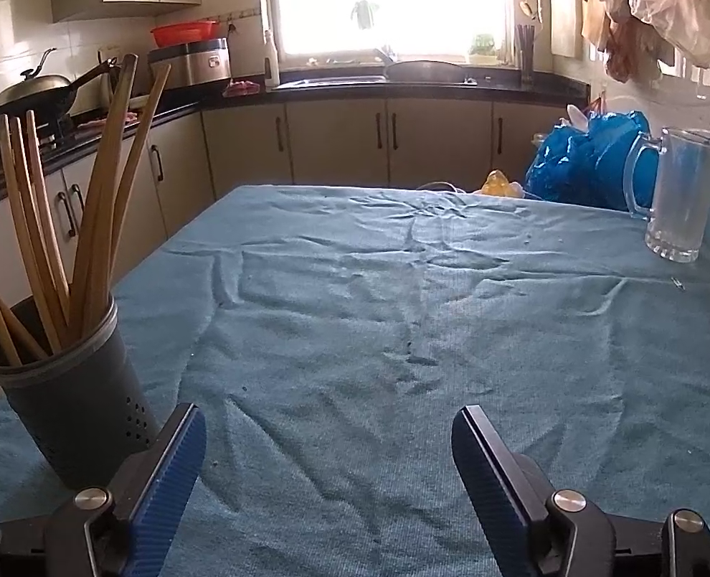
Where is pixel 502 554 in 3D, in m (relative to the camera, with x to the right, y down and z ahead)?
(0.031, 0.054, 0.074)

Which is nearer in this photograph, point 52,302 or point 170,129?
point 52,302

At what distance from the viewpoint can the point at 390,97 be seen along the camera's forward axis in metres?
1.41

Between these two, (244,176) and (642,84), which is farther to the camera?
(244,176)

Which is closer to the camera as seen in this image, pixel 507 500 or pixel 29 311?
pixel 507 500

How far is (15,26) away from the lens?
105.2cm

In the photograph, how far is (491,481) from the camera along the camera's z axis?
0.09 meters

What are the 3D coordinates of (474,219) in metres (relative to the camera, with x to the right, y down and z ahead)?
(0.148, -0.084, 0.527)

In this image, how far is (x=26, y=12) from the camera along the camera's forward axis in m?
1.08

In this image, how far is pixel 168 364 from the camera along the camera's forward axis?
0.31m

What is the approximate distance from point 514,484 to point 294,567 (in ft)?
0.48

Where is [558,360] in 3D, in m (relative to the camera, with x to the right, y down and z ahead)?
(0.153, 0.053, 0.303)

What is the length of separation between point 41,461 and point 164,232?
4.407 feet

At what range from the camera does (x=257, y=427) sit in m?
0.26

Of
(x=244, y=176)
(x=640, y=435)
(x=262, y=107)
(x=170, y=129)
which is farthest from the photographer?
(x=244, y=176)

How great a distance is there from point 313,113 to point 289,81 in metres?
0.50

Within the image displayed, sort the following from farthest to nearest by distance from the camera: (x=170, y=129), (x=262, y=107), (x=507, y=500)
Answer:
1. (x=262, y=107)
2. (x=170, y=129)
3. (x=507, y=500)

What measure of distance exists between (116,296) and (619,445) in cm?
44.7

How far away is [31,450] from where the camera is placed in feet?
0.72

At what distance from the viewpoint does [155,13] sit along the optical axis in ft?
5.67

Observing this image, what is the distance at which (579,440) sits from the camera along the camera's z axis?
238 millimetres

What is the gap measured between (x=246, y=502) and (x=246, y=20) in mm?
2214

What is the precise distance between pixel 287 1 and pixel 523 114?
1.34 m
